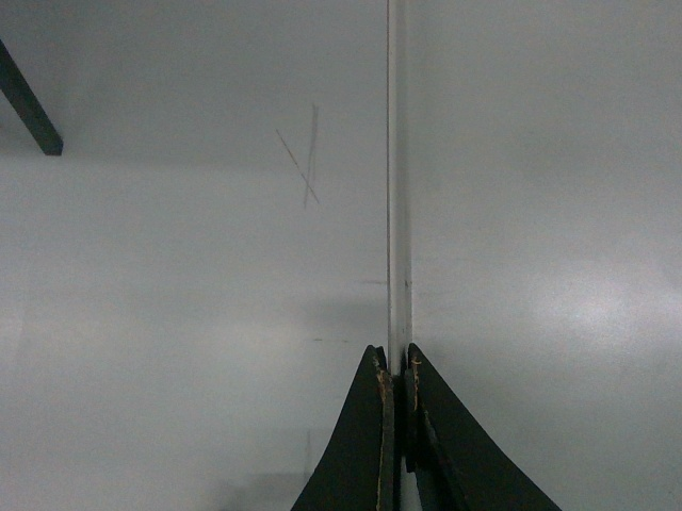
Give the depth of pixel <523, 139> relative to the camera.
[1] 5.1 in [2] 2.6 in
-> 1
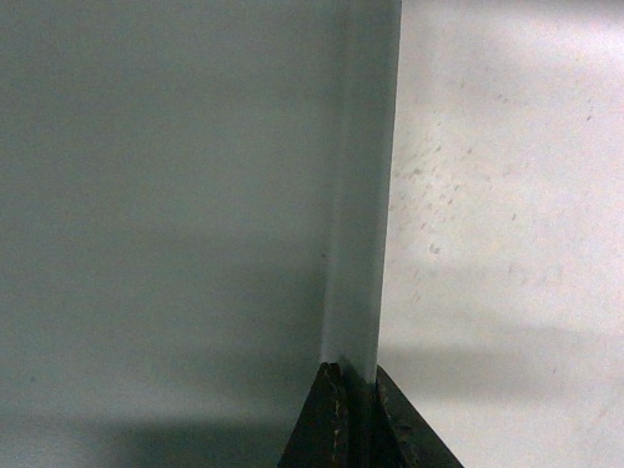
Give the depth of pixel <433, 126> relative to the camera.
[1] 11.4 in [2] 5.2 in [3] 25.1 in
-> 2
